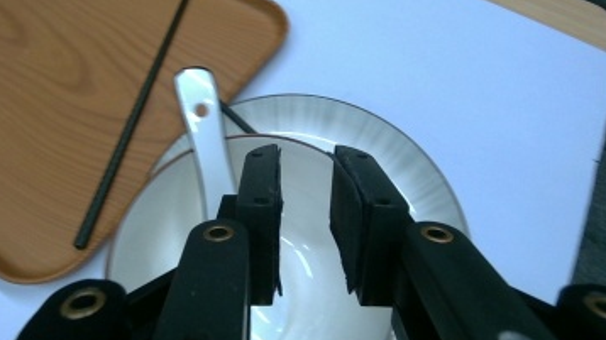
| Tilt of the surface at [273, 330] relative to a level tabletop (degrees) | 14° |
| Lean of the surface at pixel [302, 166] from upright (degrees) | 18° |
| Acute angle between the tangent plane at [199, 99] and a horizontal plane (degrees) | 20° |
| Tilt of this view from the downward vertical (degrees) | 27° |
